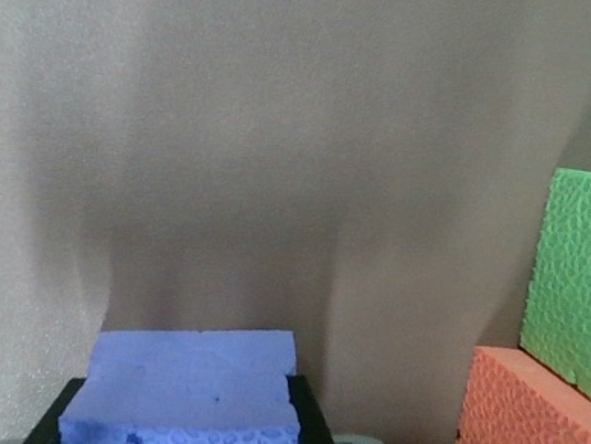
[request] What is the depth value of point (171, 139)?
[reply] 0.168 m.
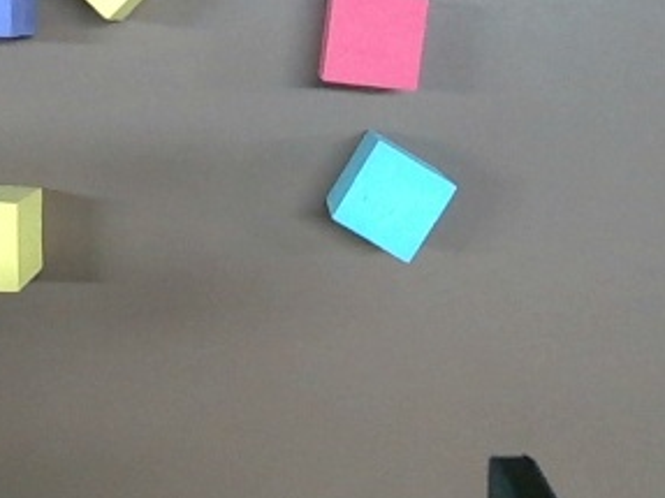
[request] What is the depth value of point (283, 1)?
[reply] 0.596 m.
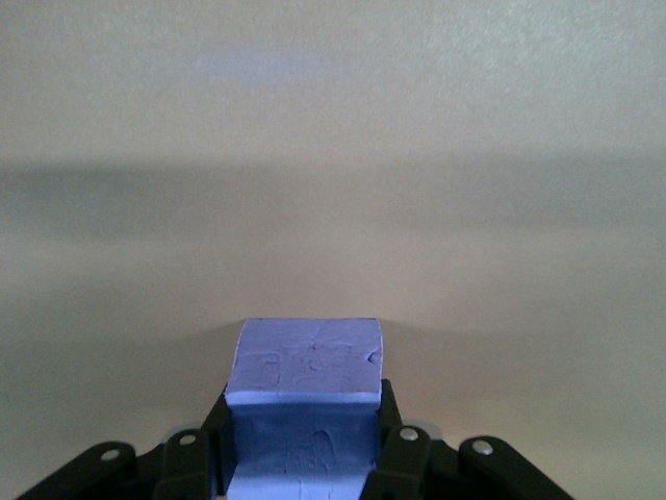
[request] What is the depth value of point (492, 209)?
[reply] 0.170 m.
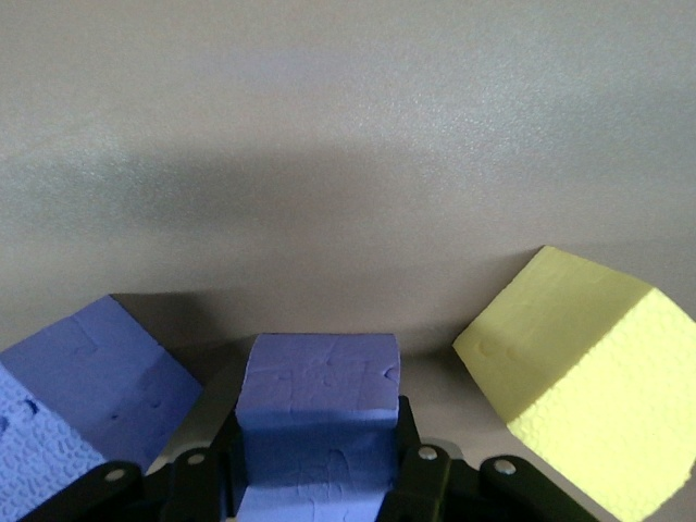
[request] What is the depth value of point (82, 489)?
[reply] 0.100 m.
